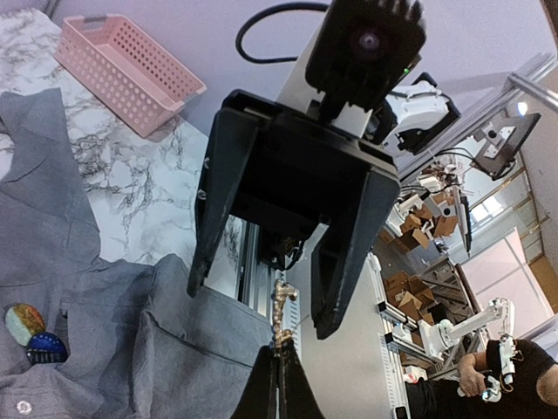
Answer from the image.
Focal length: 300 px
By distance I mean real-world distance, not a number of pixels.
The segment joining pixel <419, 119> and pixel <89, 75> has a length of 55.1 cm.
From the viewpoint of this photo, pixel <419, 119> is 35.8 cm away.
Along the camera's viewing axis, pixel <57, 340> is 21.8 cm out.
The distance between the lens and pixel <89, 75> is 43.2 cm.
